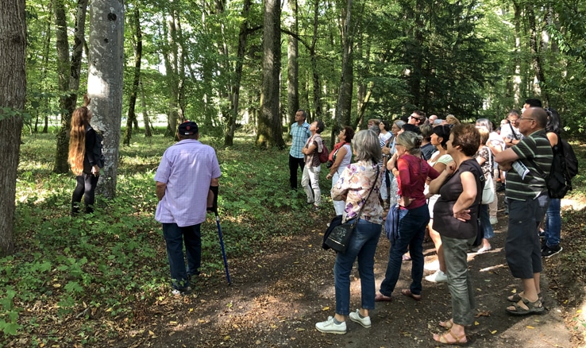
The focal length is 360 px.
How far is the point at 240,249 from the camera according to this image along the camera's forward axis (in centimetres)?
608

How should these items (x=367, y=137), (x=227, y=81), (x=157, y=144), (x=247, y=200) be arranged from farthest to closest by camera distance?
1. (x=157, y=144)
2. (x=227, y=81)
3. (x=247, y=200)
4. (x=367, y=137)

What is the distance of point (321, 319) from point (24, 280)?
11.2ft

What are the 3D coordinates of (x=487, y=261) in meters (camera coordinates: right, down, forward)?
(3.05, 1.37, 5.62)

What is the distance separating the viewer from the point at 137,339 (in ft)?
12.0

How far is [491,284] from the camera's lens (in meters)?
4.82

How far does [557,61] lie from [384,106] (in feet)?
36.3

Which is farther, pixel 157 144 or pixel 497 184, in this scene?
pixel 157 144

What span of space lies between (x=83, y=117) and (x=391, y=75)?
1319 centimetres

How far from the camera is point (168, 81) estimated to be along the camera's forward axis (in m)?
14.7

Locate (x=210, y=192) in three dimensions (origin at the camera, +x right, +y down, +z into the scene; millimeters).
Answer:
(-1086, 247, 4764)

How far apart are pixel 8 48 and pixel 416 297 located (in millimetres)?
5843

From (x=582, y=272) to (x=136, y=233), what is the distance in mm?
6437

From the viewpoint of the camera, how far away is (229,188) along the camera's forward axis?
8900 mm

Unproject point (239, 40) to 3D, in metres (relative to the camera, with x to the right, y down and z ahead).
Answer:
(-2.61, -6.48, 17.56)

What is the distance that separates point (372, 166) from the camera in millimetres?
3654

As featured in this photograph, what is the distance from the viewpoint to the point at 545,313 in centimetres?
401

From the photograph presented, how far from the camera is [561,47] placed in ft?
24.9

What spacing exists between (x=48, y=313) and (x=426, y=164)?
444 cm

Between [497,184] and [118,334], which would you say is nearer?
[118,334]

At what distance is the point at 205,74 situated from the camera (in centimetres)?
1495

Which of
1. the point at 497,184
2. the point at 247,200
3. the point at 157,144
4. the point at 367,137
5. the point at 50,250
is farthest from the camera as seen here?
the point at 157,144

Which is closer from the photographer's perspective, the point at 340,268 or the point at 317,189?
the point at 340,268
